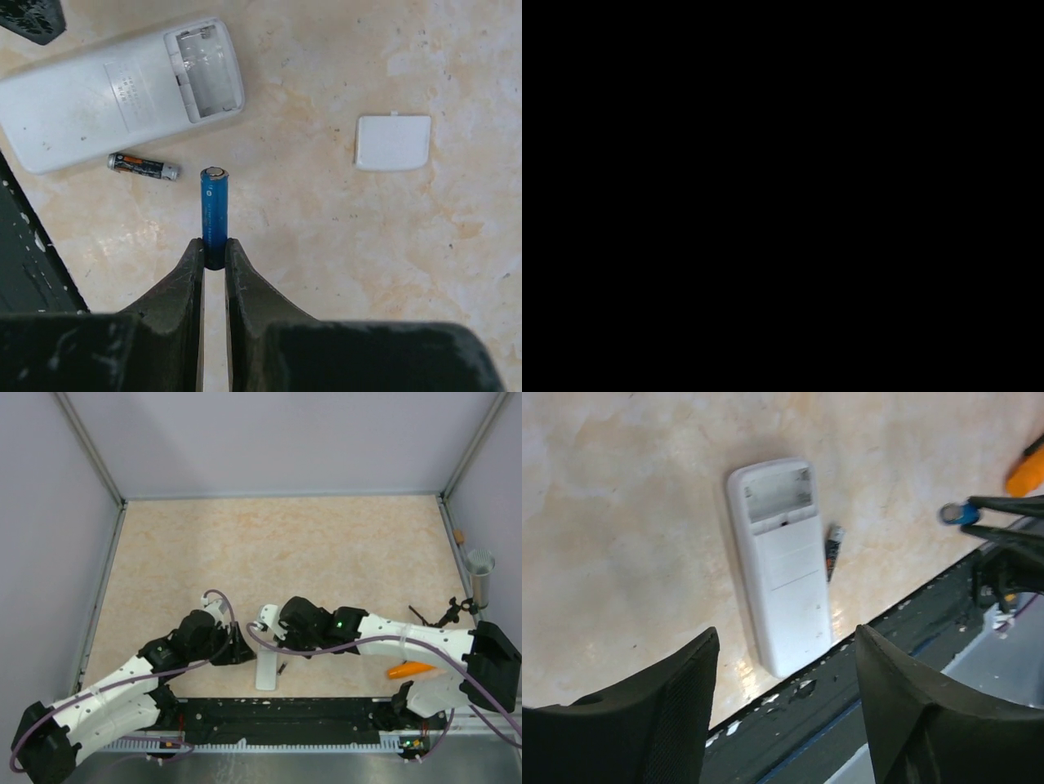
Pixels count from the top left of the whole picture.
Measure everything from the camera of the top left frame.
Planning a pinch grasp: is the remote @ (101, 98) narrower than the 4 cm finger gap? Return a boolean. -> False
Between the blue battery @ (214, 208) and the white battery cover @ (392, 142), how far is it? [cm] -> ~15 cm.
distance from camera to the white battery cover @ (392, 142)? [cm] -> ~23 cm.
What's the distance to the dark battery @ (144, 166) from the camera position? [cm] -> ~21 cm.
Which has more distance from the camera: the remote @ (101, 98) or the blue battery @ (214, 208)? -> The remote.
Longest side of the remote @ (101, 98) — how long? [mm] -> ~132 mm.
